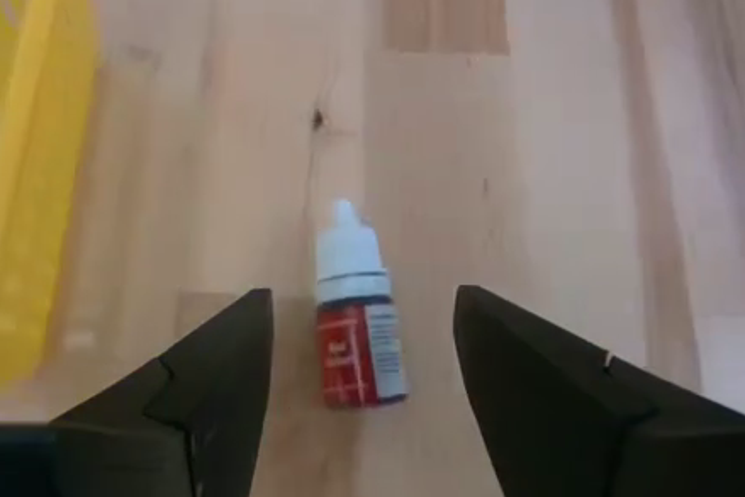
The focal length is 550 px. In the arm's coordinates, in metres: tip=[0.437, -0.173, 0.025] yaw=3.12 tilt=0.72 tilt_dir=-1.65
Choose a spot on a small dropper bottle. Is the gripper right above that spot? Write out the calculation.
Small dropper bottle: at (357, 321)
Where the gripper would land: (364, 322)
Offset right in the picture: about -0.002 m
Offset up in the picture: about 0.000 m
Picture right, in the arm's axes = (cos(yaw), sin(yaw)) = (cos(3.12), sin(3.12)) = (-1.000, 0.022)
Picture up, in the arm's axes = (-sin(yaw), cos(yaw)) = (-0.022, -1.000)
Move = offset right * picture right + offset up * picture up = -0.002 * (-1.000, 0.022) + 0.000 * (-0.022, -1.000) = (0.002, 0.000) m
Target = tip + move = (0.437, -0.173) + (0.002, 0.000) = (0.439, -0.173) m
Distance to move = sqrt(0.002^2 + 0.000^2) = 0.002 m
Lined up (within 0.02 m)? 0.002 < 0.02, so yes
